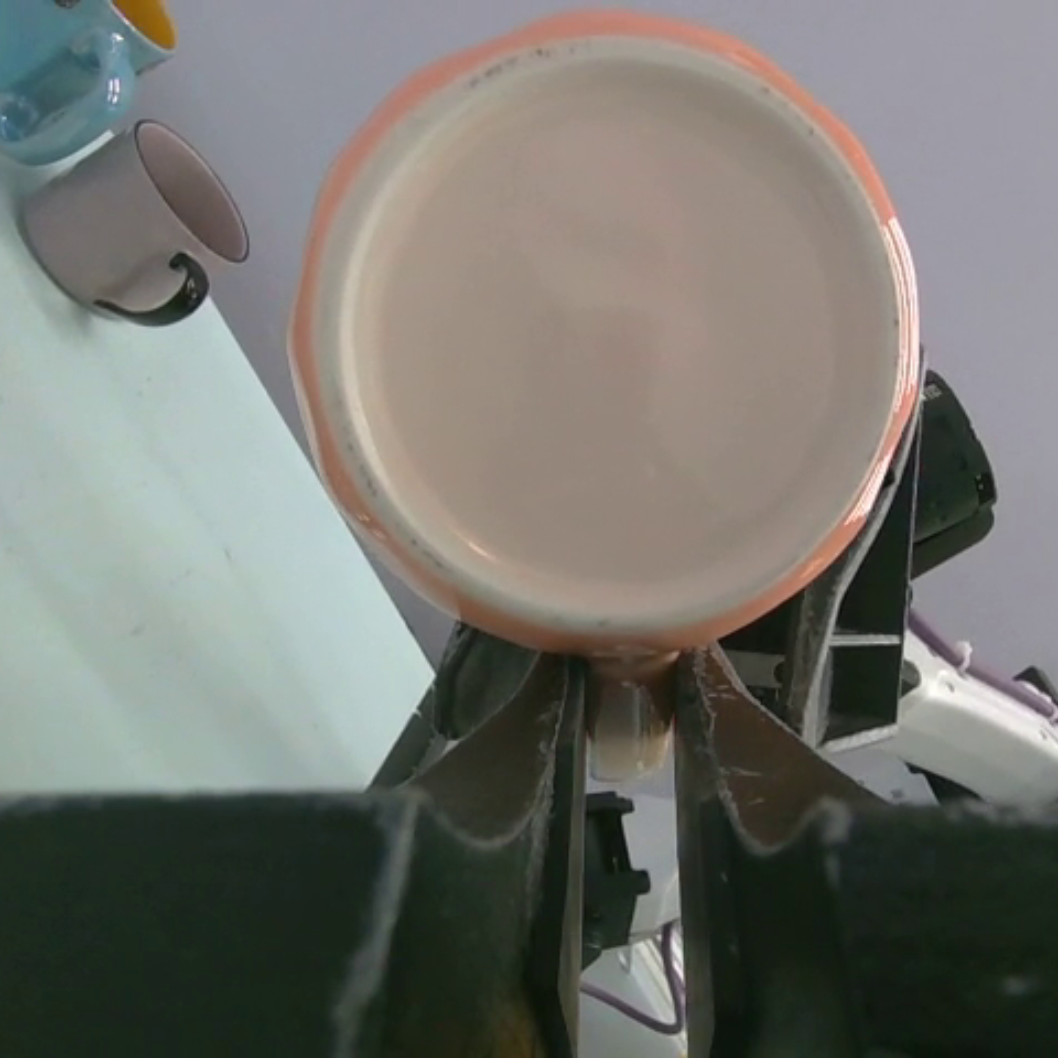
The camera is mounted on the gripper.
[INFO] the mug seen at column 124, row 230 breadth (meters): 0.115
[INFO] the handle seen at column 184, row 303 depth estimate (meters): 0.484
[INFO] the mug seen at column 124, row 230 / the handle seen at column 184, row 303 distance (meters): 0.047
[INFO] lens-to-mug seen at column 124, row 230 distance (meters): 0.469
